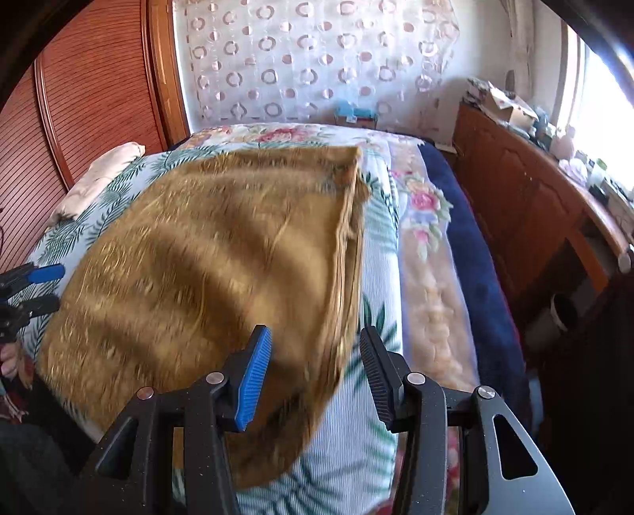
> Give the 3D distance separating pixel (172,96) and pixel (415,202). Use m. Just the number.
2.157
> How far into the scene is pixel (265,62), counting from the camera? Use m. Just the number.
1.379
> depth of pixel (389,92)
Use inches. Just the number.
56.3
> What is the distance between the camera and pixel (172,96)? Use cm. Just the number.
146.1
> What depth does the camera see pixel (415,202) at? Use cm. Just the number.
68.8
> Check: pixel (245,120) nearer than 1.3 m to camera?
Nope
